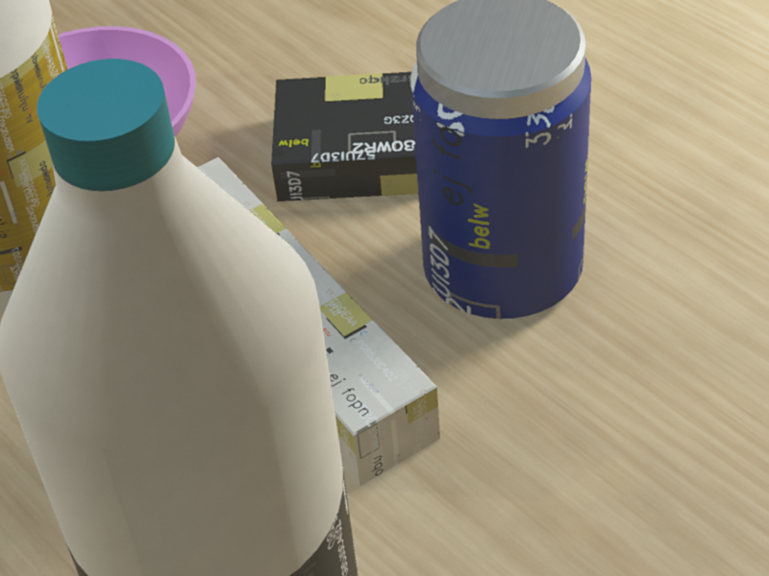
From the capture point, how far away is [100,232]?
0.366 metres

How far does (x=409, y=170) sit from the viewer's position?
76.7 centimetres

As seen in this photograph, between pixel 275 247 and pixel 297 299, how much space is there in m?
0.015

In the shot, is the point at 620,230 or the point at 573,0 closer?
the point at 620,230

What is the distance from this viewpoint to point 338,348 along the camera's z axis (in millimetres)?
662

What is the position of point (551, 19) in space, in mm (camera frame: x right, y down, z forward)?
(71, -114, 646)

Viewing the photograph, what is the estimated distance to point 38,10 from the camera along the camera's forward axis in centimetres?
62.5

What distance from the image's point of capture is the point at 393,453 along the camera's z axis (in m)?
0.656

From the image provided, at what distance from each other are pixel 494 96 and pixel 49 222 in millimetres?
278

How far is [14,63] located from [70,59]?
22.2 centimetres

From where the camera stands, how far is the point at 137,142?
352 millimetres

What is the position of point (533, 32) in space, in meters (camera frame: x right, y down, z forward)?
(0.063, -0.108, 0.641)

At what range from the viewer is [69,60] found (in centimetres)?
83.7

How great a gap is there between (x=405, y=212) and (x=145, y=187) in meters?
0.416

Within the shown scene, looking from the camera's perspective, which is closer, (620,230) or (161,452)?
(161,452)

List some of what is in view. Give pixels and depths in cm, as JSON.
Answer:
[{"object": "bottle", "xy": [168, 356], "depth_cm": 37.7}]

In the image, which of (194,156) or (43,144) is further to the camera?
(194,156)

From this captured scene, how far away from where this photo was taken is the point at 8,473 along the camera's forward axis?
26.54 inches
